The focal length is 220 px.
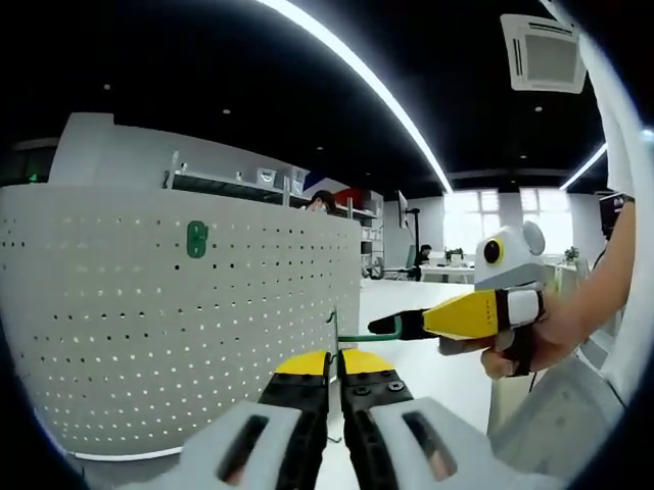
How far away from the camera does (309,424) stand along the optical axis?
4.8 centimetres

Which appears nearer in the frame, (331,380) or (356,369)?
(356,369)

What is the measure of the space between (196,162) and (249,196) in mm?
907

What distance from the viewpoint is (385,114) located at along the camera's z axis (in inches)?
96.94

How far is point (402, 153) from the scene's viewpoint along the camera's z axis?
3.542 meters

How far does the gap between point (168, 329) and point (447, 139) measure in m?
3.947

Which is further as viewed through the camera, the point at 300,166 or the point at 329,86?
the point at 300,166

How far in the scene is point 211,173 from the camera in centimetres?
244.1

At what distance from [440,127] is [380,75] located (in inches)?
56.48

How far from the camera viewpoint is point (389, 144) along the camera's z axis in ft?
10.690

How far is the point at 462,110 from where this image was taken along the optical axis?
206.8cm

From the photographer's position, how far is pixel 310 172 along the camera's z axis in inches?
161.53

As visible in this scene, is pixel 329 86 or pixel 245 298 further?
pixel 329 86

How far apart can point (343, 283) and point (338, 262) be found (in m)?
0.048

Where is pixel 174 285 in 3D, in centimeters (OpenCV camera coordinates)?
(-18.1, 4.1, 20.1)

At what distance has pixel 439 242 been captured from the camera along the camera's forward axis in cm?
500.8

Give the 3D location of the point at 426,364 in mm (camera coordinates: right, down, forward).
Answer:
(255, 305, 473)

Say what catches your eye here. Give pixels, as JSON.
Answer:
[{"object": "green hook", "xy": [365, 338]}]
